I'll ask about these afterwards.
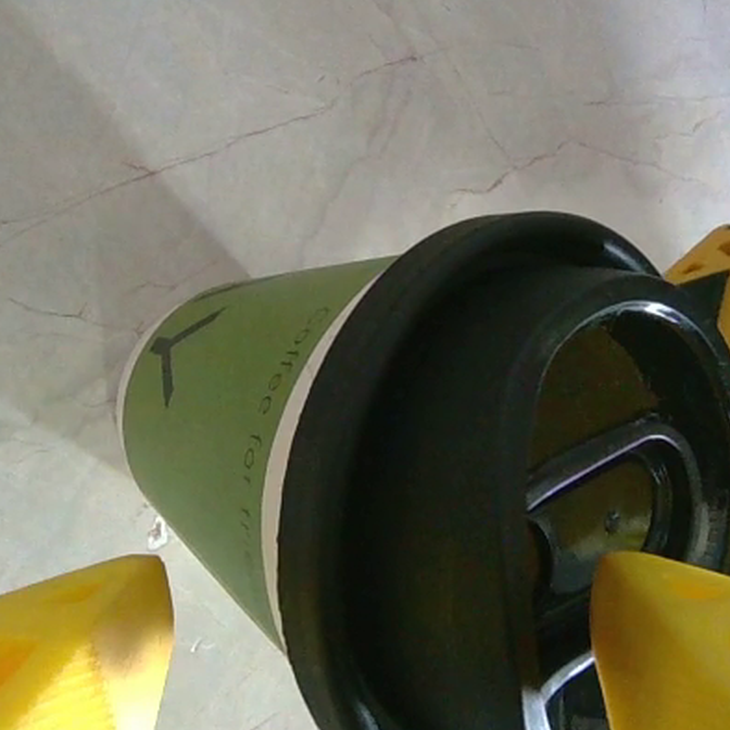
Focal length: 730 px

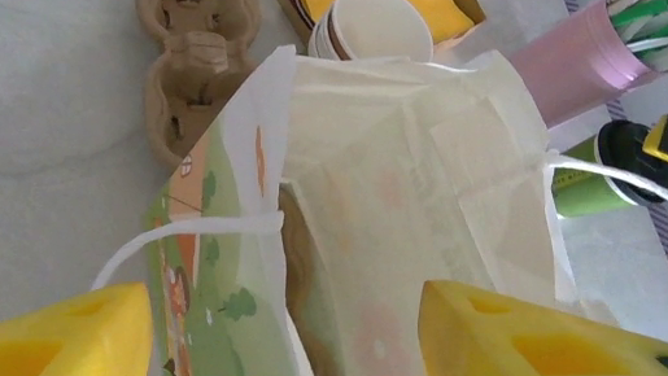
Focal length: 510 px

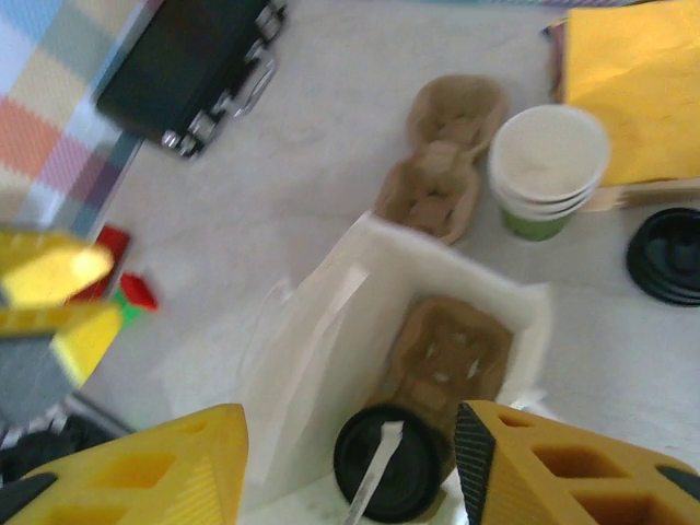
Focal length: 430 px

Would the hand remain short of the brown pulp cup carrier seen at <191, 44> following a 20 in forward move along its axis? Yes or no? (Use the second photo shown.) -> No
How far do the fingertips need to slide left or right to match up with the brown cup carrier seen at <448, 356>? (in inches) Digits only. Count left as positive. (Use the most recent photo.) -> -4.3
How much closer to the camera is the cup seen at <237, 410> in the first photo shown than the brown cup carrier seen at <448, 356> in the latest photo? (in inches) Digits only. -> 13.5
